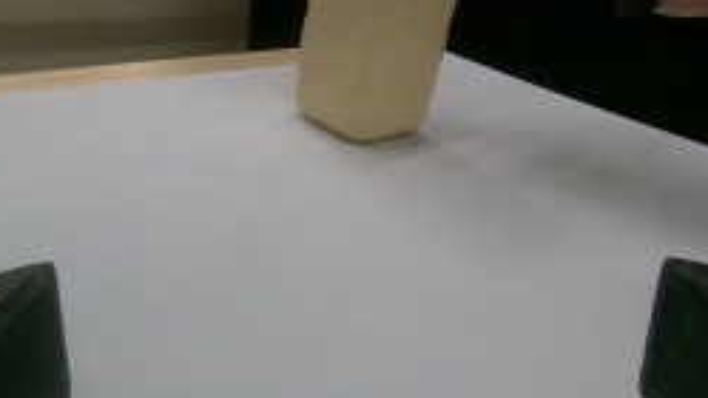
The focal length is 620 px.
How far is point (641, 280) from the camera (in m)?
0.335
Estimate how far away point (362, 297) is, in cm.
28.4
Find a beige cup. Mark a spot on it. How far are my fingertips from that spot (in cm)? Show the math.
Where the fingertips would meet: at (350, 280), depth ≈ 11.2 cm
Beige cup: at (373, 35), depth ≈ 39.5 cm
Forward = object depth - fingertip depth = 39.5 - 11.2 = 28.3 cm
Right of the fingertips ≈ 4.2 cm
Down from the fingertips ≈ -14.0 cm
Straight-line distance = sqrt(forward^2 + right^2 + down^2) = sqrt(28.3^2 + 4.2^2 + (-14.0)^2) = 31.9 cm
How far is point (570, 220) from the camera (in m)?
0.384
